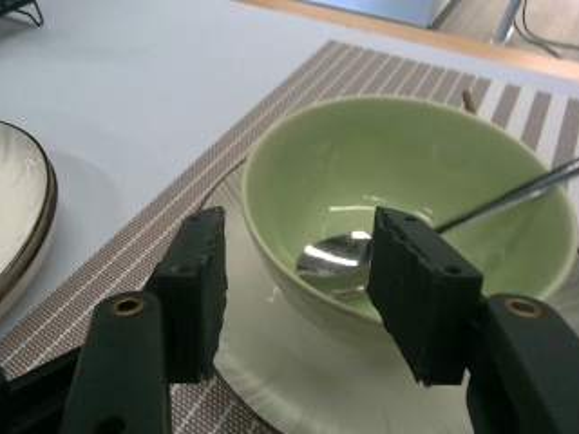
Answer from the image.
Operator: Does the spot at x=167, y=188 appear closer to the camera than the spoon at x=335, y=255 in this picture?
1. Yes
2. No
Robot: 2
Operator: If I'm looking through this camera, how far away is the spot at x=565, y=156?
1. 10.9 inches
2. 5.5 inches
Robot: 1
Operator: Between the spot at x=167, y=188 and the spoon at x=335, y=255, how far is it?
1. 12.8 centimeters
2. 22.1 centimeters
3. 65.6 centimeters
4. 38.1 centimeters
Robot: 1
